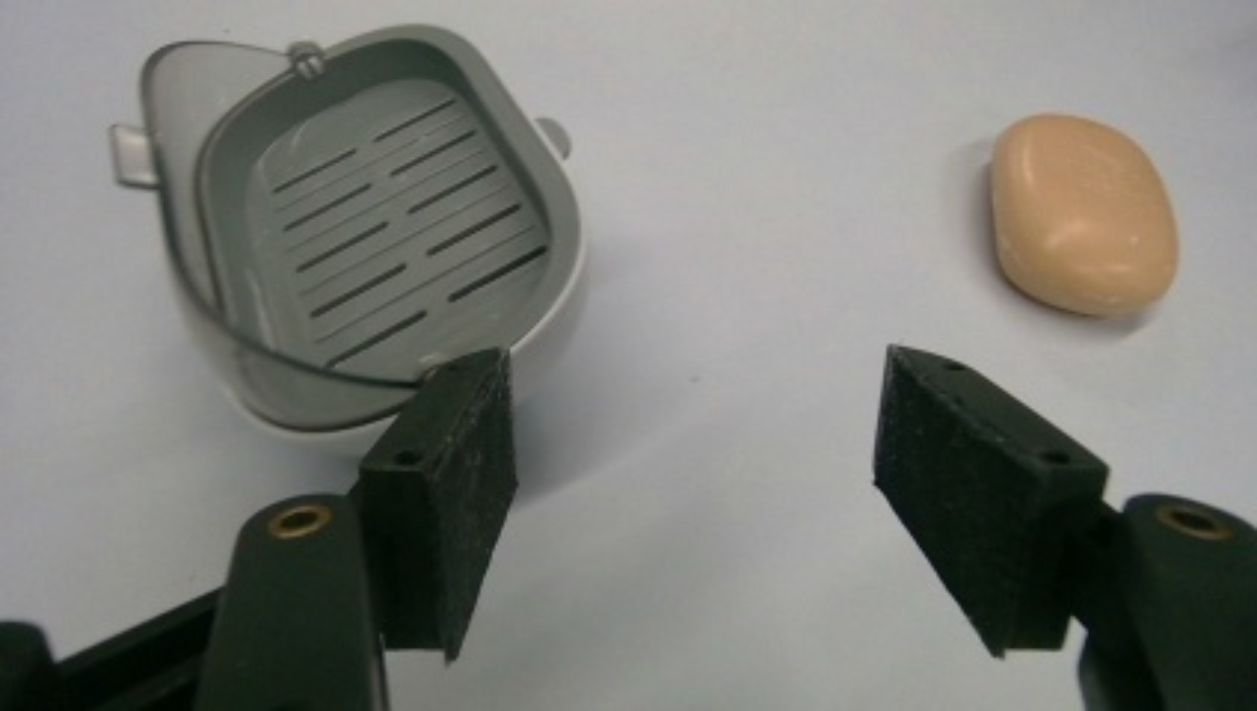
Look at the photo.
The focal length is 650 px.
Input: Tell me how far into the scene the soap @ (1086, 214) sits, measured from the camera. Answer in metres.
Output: 0.206 metres
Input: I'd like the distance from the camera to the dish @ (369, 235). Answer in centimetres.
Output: 16.5 centimetres
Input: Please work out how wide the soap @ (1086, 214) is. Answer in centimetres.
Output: 5.9 centimetres
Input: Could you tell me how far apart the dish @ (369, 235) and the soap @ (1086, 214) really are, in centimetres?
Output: 21.9 centimetres
